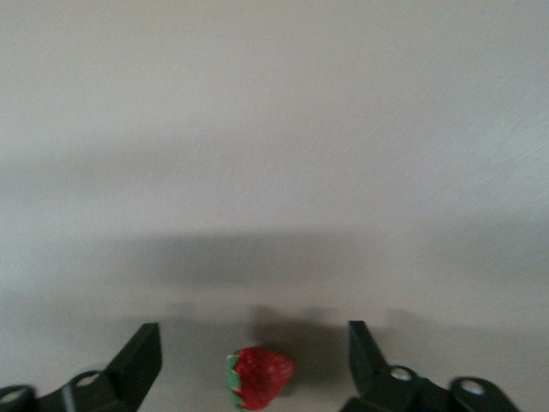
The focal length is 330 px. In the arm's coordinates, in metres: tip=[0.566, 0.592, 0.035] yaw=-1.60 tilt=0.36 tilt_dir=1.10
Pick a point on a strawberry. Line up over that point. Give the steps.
Strawberry: at (257, 378)
Where the gripper would land: (272, 313)
Offset right in the picture ≈ -0.002 m
Offset up in the picture ≈ -0.028 m
Picture right, in the arm's axes = (cos(yaw), sin(yaw)) = (cos(-1.60), sin(-1.60)) = (-0.029, -1.000)
Picture up, in the arm's axes = (-sin(yaw), cos(yaw)) = (1.000, -0.029)
Move = offset right × picture right + offset up × picture up = -0.002 × (-0.029, -1.000) + (-0.028) × (1.000, -0.029) = (-0.028, 0.003) m
Target = tip + move = (0.566, 0.592) + (-0.028, 0.003) = (0.538, 0.595) m
Length of the move = √((-0.028)² + 0.003²) = 0.028 m
Lined up to begin with (within 0.02 m)? 0.028 ≥ 0.02, so no
